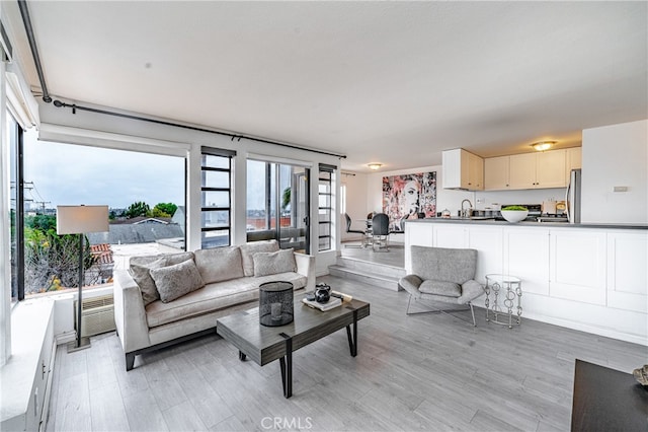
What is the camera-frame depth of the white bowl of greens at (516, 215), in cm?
364.8
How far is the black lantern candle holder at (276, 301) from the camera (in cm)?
239.1
